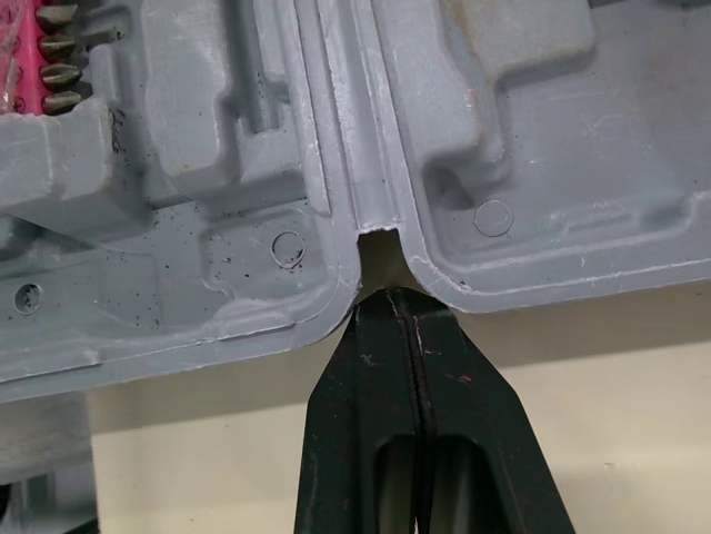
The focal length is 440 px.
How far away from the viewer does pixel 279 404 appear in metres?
0.10

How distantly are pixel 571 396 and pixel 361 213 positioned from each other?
60mm

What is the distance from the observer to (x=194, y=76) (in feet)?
0.32

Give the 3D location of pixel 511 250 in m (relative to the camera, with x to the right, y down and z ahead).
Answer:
(0.031, -0.003, 0.087)

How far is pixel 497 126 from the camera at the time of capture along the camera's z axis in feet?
0.31

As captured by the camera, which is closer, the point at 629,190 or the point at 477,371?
the point at 477,371

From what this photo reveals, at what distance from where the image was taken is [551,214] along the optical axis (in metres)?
0.09

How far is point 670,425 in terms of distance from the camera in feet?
0.30

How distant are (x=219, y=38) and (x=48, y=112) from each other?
0.163 feet

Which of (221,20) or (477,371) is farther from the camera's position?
(221,20)

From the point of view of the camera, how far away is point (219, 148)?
0.316 feet

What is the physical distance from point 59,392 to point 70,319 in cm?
2.5

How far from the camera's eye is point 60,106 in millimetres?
109

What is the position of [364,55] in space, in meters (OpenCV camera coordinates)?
(0.002, -0.044, 0.089)

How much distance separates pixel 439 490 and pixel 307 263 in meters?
0.06

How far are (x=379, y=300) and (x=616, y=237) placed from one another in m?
0.04

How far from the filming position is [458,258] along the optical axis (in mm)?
85

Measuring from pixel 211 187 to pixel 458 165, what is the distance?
56 millimetres

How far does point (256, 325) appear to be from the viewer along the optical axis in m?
0.08

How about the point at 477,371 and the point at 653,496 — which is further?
the point at 653,496

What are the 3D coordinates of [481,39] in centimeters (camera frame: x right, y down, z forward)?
(2.8, -5.1, 9.7)
